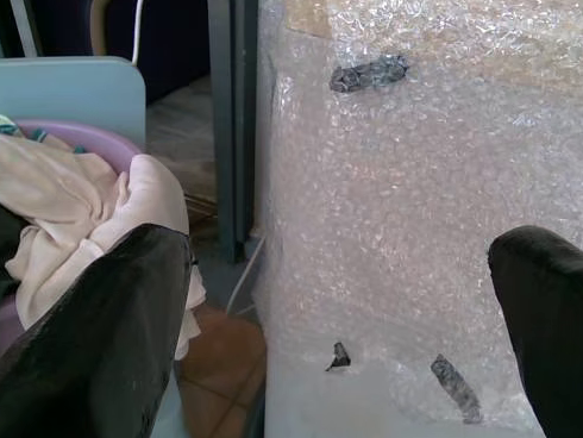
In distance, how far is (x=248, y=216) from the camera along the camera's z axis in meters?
1.175

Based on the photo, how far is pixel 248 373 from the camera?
100.3 centimetres

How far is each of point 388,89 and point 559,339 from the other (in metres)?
0.279

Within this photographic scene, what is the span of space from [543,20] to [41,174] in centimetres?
46.6

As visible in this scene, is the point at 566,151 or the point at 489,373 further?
the point at 489,373

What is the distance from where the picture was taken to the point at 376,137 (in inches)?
13.68

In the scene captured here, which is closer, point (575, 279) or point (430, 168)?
point (575, 279)

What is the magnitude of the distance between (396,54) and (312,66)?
2.56 inches

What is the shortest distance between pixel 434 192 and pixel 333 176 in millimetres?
81

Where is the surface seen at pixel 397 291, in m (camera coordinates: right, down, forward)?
(0.083, 0.056, 0.374)

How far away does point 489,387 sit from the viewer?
0.362m

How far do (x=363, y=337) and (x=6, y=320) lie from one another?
0.937ft

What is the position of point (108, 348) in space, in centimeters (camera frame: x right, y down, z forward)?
(-2.4, 1.7, 6.4)

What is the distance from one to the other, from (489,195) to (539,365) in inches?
9.75

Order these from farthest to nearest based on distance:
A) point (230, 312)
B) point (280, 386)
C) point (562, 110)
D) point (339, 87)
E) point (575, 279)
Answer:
point (230, 312)
point (280, 386)
point (339, 87)
point (562, 110)
point (575, 279)

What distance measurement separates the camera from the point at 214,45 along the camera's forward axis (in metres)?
0.966

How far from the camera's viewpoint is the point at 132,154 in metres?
0.585

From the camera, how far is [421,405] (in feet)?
1.351

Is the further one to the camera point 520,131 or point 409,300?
point 409,300

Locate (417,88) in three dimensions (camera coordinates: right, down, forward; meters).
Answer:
(0.085, -0.088, 0.323)

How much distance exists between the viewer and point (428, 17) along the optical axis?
12.03 inches

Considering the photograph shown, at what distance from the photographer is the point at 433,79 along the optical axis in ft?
1.035

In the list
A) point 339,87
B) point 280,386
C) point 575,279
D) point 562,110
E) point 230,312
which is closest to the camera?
point 575,279
